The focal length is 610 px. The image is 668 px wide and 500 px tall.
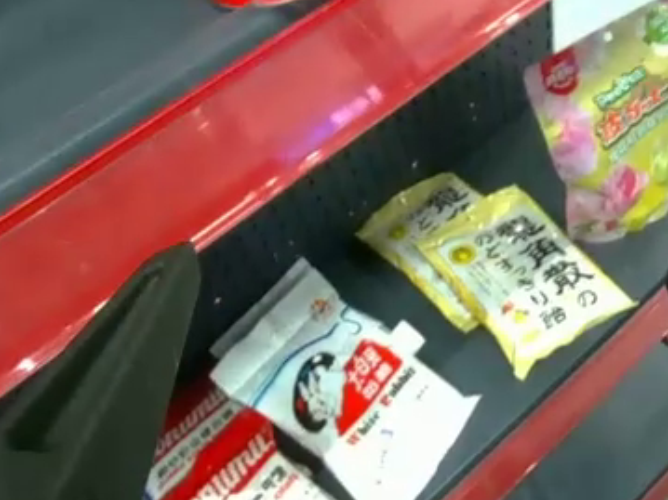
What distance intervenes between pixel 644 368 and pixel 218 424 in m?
0.671

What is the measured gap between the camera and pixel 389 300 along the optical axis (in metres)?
0.631

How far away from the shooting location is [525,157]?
704 millimetres

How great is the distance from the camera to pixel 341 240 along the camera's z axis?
69.2 cm

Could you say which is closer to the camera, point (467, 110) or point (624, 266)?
point (624, 266)

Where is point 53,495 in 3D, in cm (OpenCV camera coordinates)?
(-3.3, 2.9, 7.3)

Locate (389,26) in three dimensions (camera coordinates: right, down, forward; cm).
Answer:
(1.9, -7.4, 20.6)

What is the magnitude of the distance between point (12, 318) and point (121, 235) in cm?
3.8

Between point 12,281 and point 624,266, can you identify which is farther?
point 624,266

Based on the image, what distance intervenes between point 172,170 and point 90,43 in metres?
0.077

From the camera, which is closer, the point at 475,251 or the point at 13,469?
the point at 13,469

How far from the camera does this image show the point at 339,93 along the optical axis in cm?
20.4

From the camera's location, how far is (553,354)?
53.7 centimetres

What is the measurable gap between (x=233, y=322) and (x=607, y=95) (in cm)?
42.5

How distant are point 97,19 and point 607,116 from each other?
0.432m

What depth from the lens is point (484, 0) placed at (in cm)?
21.7

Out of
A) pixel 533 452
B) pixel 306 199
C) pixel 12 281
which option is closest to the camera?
pixel 12 281

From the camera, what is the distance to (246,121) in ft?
0.643

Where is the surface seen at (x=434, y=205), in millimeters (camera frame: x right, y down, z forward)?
(112, -49, 672)

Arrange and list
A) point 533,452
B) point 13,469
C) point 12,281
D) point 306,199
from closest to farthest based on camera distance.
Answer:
point 13,469 → point 12,281 → point 533,452 → point 306,199

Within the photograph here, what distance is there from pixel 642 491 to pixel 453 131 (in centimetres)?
56.4

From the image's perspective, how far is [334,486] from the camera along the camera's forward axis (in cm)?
52.1

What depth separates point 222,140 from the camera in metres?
0.194
